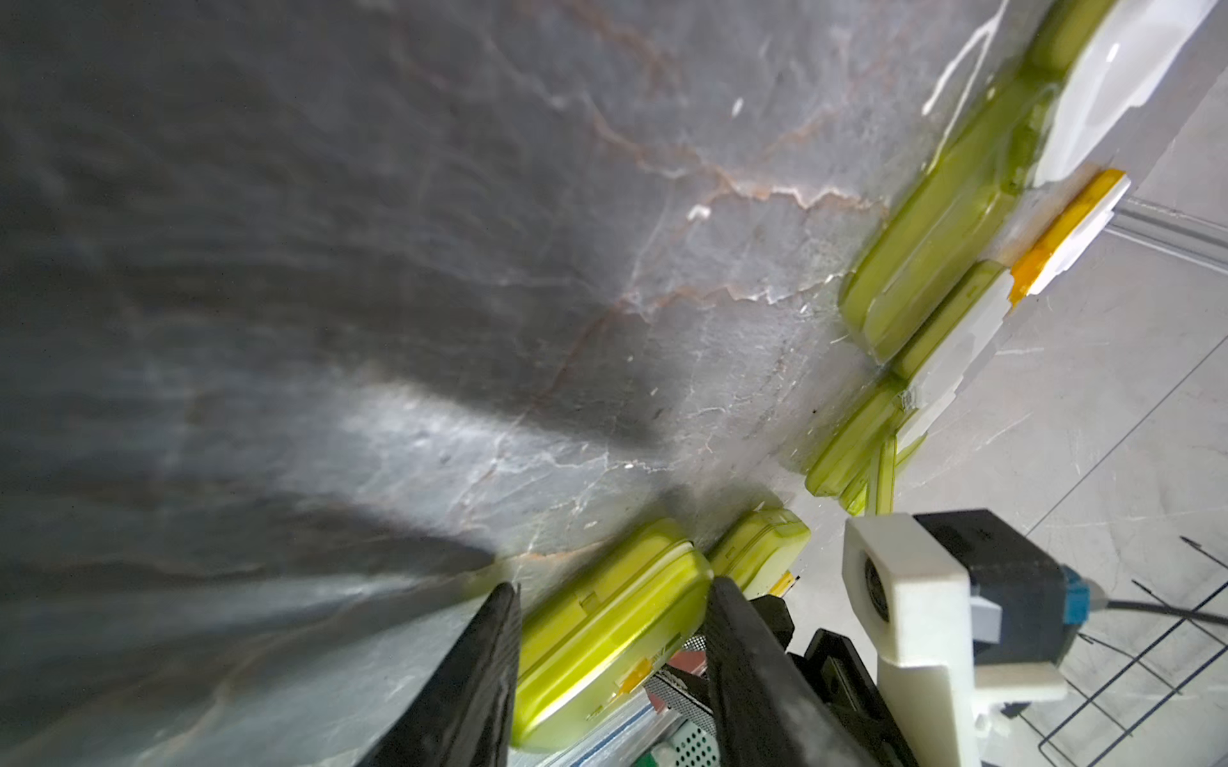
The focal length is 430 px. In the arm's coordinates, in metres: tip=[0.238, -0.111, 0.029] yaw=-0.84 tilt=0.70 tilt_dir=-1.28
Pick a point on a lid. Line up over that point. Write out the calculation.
Lid: pixel (620, 619)
Going straight down, the gripper lands at: (567, 543)
Offset right in the picture ~ 0.004 m
Offset up in the picture ~ -0.018 m
Picture right, in the arm's axes = (cos(yaw), sin(yaw)) = (cos(-0.84), sin(-0.84)) = (0.667, -0.745)
Picture up, in the arm's axes = (-sin(yaw), cos(yaw)) = (0.745, 0.667)
Move = offset right * picture right + offset up * picture up = 0.004 * (0.667, -0.745) + (-0.018) * (0.745, 0.667) = (-0.011, -0.015) m
Goal = tip + move = (0.238, -0.111) + (-0.011, -0.015) = (0.227, -0.126) m
Length of the move = sqrt((-0.011)**2 + (-0.015)**2) = 0.019 m
Lined up already (within 0.02 m)? 0.019 < 0.02, so yes
